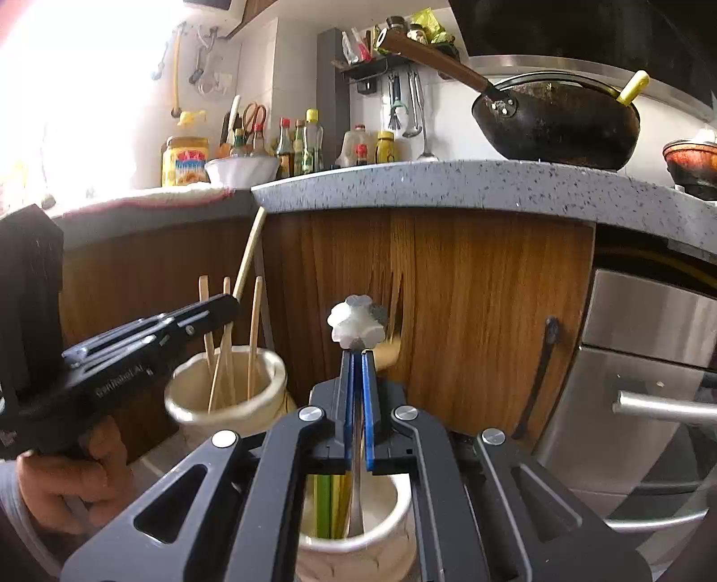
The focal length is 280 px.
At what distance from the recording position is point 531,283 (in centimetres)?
22.1

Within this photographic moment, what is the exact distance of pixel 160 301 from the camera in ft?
1.07

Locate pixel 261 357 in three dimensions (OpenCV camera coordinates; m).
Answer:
(-0.066, 0.045, 0.183)

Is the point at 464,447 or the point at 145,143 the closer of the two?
the point at 464,447

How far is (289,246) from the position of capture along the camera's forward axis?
1.336 feet

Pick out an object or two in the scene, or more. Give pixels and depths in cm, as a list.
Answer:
- black wok (556, 120): 26.0 cm
- steel spoon (356, 324): 12.9 cm
- grey speckled counter (448, 183): 22.0 cm

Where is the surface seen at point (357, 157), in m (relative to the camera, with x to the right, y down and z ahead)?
(0.007, -0.407, 0.755)

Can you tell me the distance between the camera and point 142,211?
0.857ft

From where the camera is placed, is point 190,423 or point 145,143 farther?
point 145,143

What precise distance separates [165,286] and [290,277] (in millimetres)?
197

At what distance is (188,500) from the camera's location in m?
0.05

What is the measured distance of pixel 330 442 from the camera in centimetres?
7.3

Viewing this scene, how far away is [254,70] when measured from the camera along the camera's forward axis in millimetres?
715

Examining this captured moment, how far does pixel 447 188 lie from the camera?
0.22 m

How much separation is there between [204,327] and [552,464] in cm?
40.0

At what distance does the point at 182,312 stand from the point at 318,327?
0.28 meters

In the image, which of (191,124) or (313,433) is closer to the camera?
(313,433)

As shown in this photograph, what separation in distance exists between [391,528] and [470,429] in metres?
0.25
